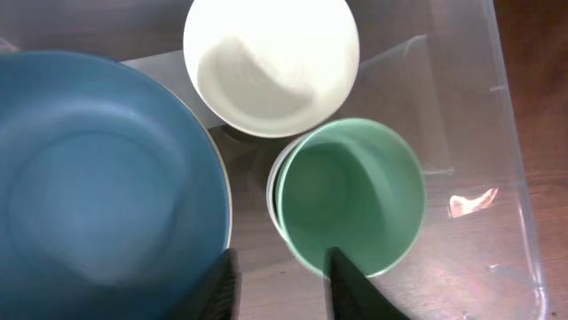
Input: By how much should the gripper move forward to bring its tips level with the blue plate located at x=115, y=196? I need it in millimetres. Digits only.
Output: 116
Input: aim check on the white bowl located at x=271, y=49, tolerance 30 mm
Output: nope
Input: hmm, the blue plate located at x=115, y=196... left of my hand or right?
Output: left
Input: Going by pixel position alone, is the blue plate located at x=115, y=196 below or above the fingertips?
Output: above
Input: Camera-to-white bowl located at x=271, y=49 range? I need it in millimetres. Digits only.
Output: 233
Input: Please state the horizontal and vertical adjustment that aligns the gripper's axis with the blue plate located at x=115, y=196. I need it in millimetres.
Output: 130 left, 50 down
